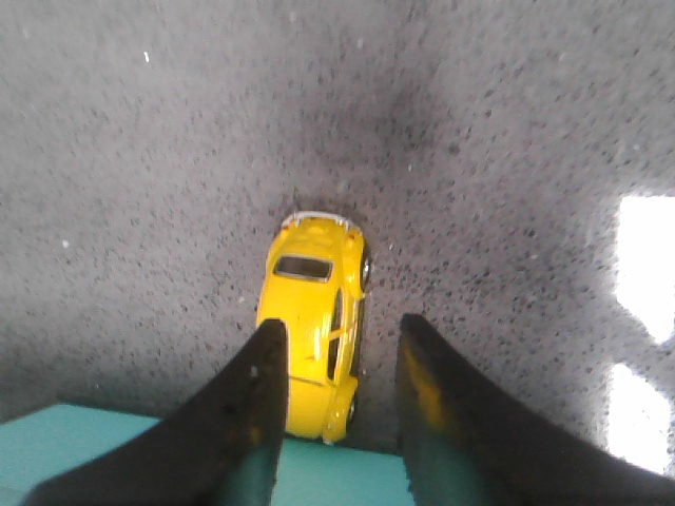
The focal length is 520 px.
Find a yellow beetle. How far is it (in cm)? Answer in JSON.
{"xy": [317, 269], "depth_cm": 22.5}
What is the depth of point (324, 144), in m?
0.25
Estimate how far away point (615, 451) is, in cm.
21.7
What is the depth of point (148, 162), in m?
0.28
